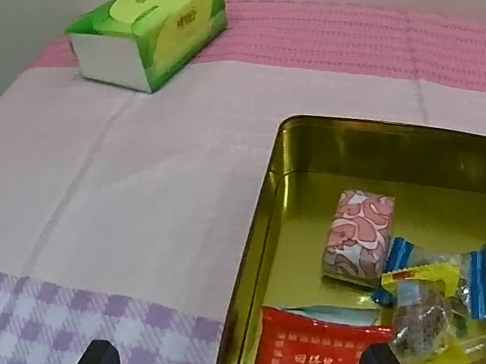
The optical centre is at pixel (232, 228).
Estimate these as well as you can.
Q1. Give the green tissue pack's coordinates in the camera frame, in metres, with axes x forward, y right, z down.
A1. (0.324, -0.072, -0.168)

